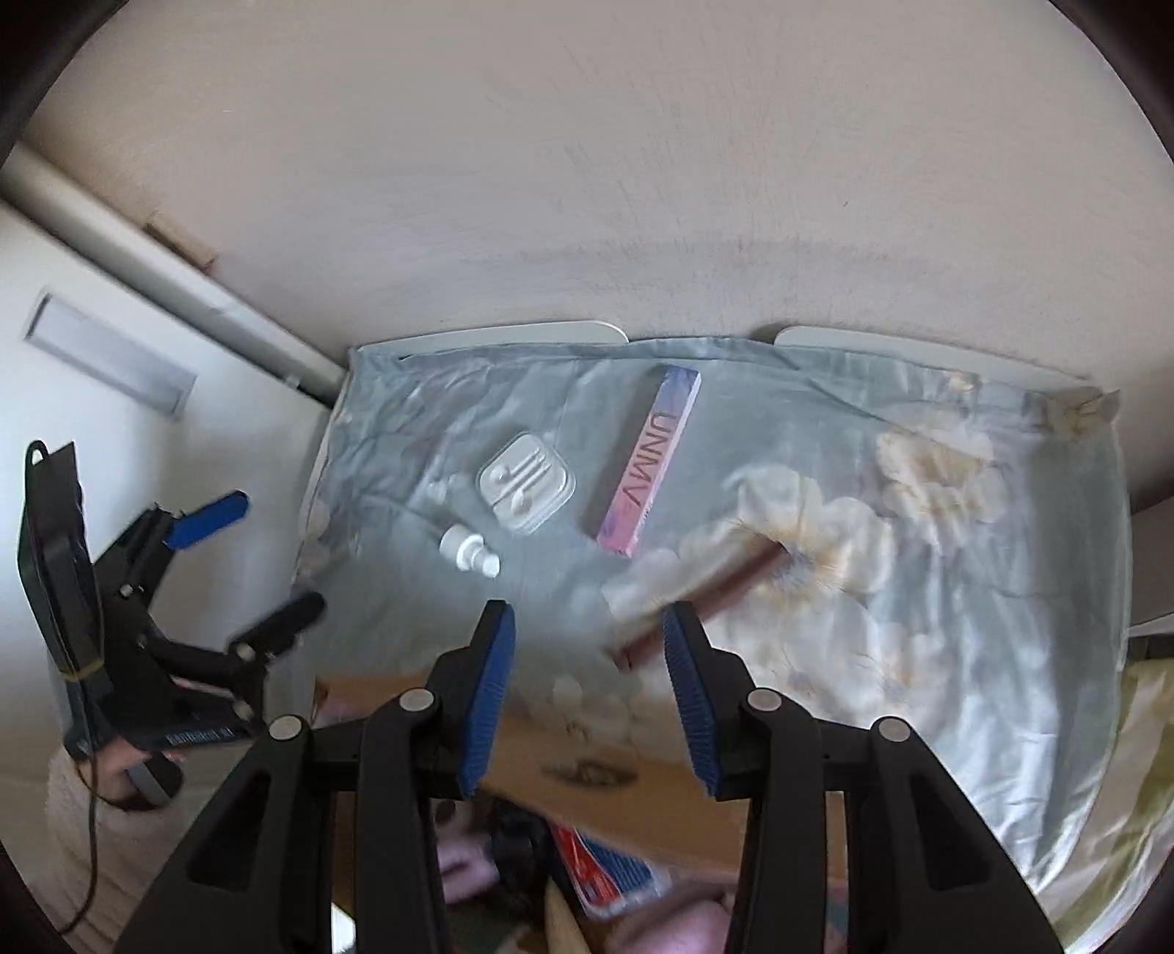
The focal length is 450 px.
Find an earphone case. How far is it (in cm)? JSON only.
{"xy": [525, 489], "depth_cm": 30.7}
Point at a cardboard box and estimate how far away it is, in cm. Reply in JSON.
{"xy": [658, 770], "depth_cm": 20.8}
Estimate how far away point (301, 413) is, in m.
0.37
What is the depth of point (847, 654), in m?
0.21
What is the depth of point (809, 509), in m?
0.24
